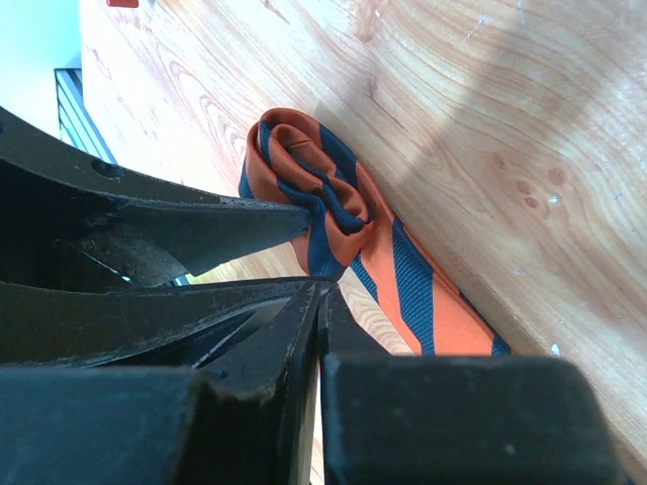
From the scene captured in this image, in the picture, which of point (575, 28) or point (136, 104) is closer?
point (575, 28)

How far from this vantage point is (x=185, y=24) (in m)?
0.267

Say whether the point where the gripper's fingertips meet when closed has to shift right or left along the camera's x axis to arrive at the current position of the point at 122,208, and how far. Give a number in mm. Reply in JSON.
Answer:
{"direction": "left", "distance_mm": 62}

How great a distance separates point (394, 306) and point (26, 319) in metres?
0.130

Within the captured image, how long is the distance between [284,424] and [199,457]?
33 mm

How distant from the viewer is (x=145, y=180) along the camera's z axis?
0.147 meters

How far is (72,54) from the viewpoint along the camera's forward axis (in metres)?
0.513

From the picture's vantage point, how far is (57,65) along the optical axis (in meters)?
0.520

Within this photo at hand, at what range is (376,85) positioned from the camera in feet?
0.553

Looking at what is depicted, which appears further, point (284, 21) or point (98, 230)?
point (284, 21)

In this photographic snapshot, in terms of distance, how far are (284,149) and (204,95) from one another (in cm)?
11.2

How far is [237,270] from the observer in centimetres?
30.9

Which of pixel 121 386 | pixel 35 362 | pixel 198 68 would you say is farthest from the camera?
pixel 198 68

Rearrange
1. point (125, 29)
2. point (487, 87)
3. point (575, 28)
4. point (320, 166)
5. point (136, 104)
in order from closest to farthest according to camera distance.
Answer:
point (575, 28) → point (487, 87) → point (320, 166) → point (125, 29) → point (136, 104)

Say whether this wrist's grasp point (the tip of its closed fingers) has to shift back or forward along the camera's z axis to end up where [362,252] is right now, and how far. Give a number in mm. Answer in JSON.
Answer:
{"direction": "forward", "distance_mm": 42}

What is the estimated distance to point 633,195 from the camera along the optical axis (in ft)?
0.372

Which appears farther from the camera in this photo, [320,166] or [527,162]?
[320,166]

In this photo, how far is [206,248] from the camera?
171mm

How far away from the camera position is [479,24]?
0.132 metres

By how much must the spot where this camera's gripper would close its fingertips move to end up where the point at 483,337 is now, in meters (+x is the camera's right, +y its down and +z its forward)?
(0.059, 0.017, 0.005)

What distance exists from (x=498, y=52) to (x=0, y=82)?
57.0 centimetres

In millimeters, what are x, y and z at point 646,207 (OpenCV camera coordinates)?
(86, -9, 112)

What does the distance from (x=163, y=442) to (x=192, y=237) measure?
0.136m

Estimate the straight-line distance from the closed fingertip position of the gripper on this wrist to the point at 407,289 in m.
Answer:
0.039

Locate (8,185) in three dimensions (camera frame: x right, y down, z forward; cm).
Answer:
(-8.3, -1.5, 11.6)

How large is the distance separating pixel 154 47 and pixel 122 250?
0.703 feet

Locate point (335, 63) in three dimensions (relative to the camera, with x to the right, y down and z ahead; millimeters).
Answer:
(5, -76, 182)
